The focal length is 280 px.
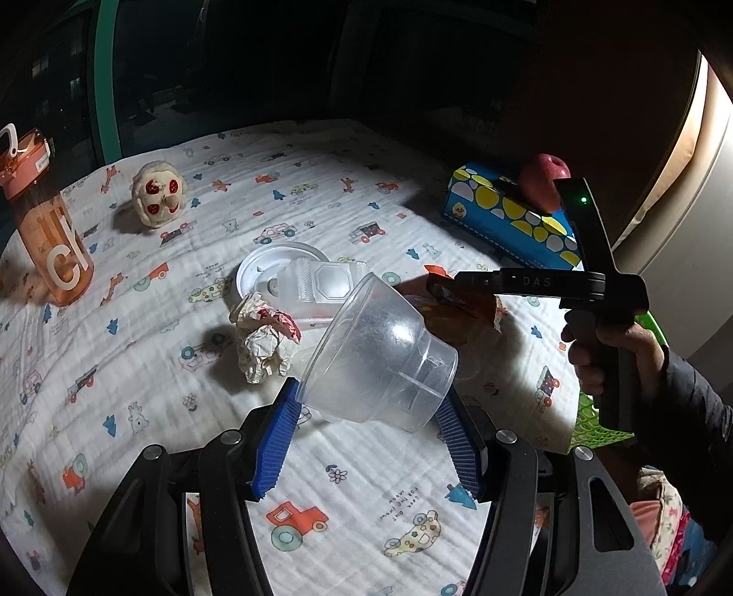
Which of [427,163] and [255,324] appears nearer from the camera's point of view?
[255,324]

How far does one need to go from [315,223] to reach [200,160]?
12.37 inches

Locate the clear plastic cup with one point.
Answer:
(380, 358)

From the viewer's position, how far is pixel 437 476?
19.0cm

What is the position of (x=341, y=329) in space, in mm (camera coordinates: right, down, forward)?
(-9, 7, 104)

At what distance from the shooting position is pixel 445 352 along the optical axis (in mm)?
112

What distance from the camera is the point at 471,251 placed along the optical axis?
1.236 feet

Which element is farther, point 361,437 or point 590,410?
point 590,410

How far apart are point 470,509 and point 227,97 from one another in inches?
29.63

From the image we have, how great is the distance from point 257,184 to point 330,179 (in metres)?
0.12

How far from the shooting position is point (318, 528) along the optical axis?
153 millimetres

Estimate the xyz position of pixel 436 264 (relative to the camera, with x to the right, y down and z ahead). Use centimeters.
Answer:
(8.9, -6.0, 34.3)

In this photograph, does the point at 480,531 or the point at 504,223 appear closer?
the point at 480,531

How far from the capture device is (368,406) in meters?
0.10

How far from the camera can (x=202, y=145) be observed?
0.43 meters

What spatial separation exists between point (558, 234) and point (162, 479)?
436 millimetres

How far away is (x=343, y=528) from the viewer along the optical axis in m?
0.15

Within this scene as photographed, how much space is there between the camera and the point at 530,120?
350 millimetres
